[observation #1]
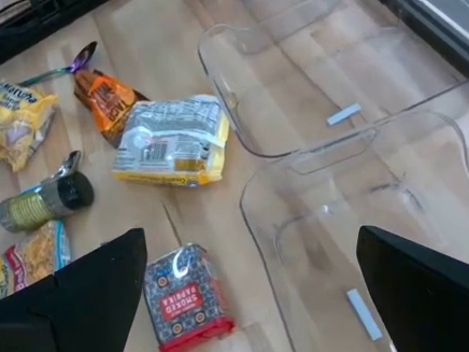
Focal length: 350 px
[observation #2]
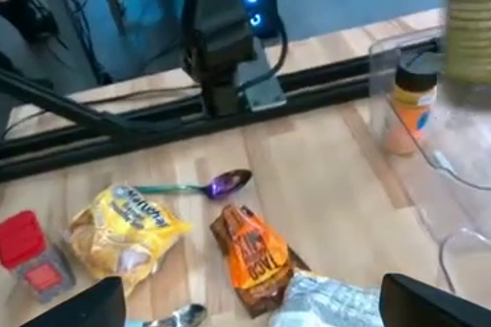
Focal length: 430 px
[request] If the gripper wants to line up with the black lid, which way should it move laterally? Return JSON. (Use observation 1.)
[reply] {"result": "left"}
